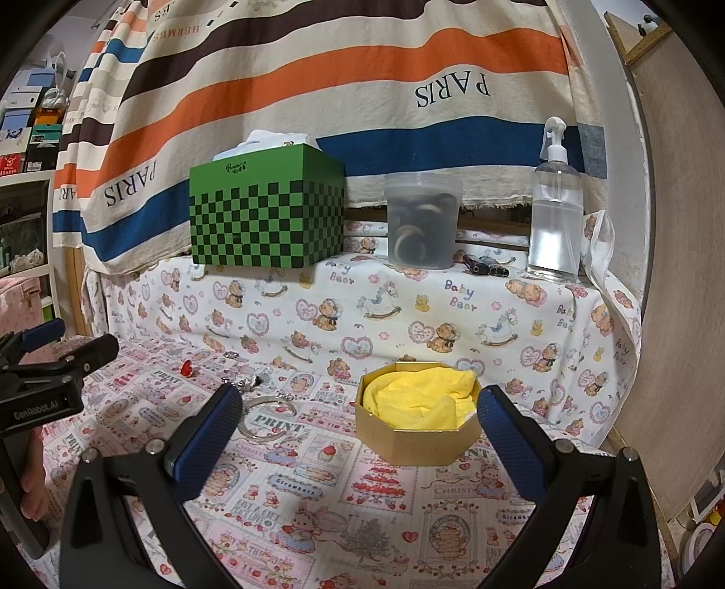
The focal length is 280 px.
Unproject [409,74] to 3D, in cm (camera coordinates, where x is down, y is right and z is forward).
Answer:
(-32.7, 6.9, 28.7)

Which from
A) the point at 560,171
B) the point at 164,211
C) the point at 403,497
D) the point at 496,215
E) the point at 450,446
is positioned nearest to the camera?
the point at 403,497

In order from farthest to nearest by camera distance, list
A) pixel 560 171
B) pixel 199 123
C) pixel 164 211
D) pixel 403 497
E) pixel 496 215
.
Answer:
1. pixel 496 215
2. pixel 164 211
3. pixel 199 123
4. pixel 560 171
5. pixel 403 497

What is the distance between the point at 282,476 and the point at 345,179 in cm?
36.1

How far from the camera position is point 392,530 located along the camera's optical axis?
0.139m

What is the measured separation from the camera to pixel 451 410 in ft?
0.645

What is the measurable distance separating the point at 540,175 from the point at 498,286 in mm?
157

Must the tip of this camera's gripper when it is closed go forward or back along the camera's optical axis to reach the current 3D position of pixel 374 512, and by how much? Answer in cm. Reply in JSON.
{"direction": "forward", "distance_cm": 2.6}

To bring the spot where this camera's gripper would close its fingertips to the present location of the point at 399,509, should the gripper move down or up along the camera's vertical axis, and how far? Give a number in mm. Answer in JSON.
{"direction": "down", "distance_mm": 108}

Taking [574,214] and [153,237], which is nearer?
[574,214]

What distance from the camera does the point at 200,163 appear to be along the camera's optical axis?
0.328m

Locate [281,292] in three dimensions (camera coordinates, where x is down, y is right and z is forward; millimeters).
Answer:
(-16, -93, 319)

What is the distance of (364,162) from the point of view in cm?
34.6

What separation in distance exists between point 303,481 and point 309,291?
0.656 ft

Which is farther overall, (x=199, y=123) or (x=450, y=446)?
(x=199, y=123)

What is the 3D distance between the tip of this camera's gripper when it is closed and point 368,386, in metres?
0.142

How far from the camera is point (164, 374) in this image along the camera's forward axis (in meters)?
0.291

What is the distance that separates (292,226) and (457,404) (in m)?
0.245

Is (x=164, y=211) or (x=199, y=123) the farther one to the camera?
(x=164, y=211)

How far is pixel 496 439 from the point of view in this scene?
8.3 centimetres

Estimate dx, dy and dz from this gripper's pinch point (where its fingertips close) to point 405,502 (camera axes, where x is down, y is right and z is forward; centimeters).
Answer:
(10.6, 3.2, 3.4)

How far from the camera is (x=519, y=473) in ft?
0.211

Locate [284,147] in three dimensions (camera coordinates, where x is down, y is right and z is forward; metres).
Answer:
(-0.162, -0.078, 0.243)

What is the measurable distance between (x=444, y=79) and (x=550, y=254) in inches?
10.20

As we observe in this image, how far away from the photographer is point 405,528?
0.141 meters

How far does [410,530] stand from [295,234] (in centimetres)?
27.8

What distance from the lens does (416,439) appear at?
19.1 cm
